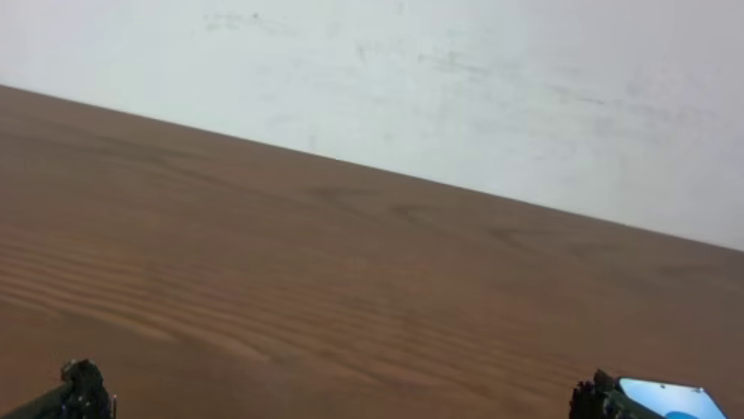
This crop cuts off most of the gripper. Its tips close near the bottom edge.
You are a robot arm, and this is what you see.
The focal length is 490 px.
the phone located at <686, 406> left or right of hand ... Right
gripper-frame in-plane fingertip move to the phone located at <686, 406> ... Right 10 in; down 8 in
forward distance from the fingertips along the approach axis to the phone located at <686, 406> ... 8 in
